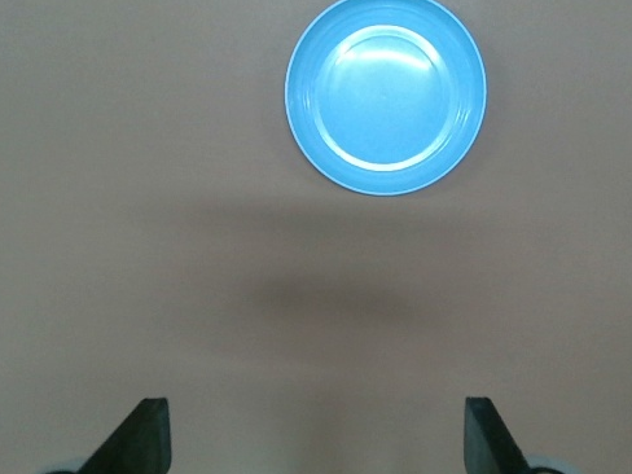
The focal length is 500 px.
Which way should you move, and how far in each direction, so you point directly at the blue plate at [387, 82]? Right: 1.9 inches, then up: 6.6 inches
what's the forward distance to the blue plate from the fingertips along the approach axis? Approx. 14.1 inches
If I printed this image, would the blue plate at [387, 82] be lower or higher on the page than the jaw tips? Higher
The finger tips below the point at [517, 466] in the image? No
